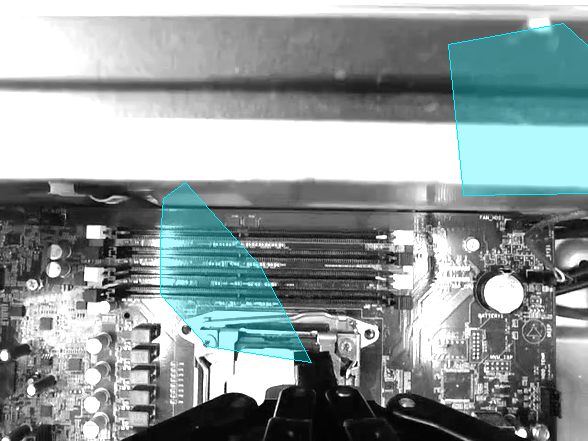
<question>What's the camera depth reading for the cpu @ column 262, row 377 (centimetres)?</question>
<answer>17.9</answer>
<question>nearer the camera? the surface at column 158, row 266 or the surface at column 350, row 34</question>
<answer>surface at column 350, row 34</answer>
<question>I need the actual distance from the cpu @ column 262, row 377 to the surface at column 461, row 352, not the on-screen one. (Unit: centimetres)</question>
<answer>10.2</answer>
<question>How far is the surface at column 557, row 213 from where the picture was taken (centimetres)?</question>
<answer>18.0</answer>
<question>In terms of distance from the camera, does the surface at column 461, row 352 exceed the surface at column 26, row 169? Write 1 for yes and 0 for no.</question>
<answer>1</answer>
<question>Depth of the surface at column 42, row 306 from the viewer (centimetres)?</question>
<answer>19.0</answer>
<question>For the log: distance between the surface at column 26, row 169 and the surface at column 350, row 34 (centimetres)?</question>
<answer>3.9</answer>
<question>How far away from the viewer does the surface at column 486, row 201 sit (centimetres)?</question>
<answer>17.2</answer>
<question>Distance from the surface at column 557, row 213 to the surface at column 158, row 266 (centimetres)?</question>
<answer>20.3</answer>
